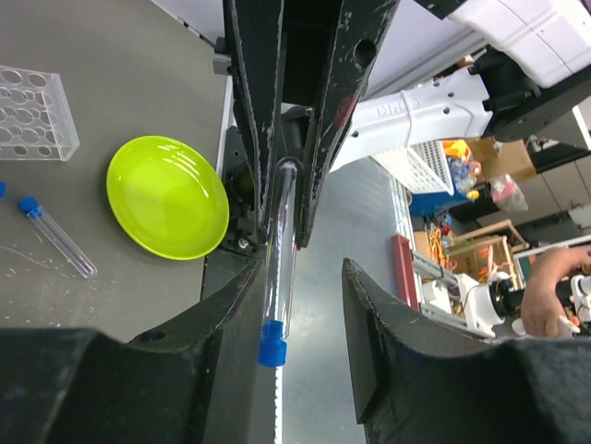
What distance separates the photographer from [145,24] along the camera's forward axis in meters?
0.49

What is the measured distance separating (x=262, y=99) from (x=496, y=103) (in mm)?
343

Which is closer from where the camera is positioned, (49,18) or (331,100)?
(331,100)

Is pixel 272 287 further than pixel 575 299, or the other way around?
pixel 575 299

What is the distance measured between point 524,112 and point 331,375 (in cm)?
41.7

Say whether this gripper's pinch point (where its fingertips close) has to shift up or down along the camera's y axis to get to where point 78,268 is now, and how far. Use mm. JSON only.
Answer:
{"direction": "down", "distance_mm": 23}

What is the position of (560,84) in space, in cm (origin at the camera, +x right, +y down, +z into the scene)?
(25.0, -13.2, 34.2)

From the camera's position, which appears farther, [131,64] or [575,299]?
[575,299]

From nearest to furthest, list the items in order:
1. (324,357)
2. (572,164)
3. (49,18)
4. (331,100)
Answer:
1. (331,100)
2. (49,18)
3. (324,357)
4. (572,164)

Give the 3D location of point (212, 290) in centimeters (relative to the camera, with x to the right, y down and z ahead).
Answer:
(-10.4, 8.1, 42.9)

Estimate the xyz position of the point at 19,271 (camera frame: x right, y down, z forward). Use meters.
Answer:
(-0.232, 0.040, 0.295)

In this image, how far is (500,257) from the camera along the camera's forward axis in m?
3.02

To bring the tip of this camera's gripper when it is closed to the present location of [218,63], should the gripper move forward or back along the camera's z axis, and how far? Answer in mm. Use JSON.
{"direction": "forward", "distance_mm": 29}

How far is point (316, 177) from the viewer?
0.470 ft

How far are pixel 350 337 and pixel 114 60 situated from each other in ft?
1.51

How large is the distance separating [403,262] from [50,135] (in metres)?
0.67

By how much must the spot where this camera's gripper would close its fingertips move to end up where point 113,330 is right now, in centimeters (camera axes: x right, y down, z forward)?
(-17.5, 8.1, 18.3)

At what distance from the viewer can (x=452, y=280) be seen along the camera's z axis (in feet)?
3.19

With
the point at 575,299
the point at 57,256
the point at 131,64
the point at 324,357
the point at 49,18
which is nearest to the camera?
the point at 57,256

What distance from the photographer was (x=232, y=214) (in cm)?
47.8

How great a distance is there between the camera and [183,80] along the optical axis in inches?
20.08

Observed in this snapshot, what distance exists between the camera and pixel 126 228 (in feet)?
1.17

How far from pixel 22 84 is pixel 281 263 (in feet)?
1.13

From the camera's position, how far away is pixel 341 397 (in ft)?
1.73

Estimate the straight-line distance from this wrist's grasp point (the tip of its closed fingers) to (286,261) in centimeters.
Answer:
0.7

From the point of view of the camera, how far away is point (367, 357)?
0.09 metres

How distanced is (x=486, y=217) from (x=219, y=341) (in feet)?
16.58
